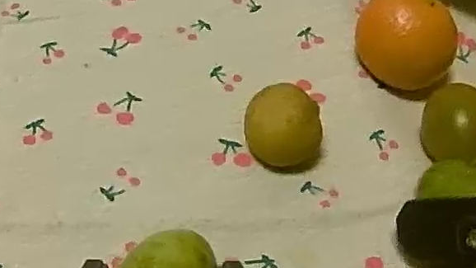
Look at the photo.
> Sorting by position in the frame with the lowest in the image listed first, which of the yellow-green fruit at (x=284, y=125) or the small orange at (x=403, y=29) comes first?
The yellow-green fruit.
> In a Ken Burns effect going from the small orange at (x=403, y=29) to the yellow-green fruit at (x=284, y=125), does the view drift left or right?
Left.
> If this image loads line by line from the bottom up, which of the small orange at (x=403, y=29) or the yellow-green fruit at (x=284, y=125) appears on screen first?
The yellow-green fruit.
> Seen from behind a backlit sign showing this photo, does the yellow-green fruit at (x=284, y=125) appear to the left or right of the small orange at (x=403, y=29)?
Right.
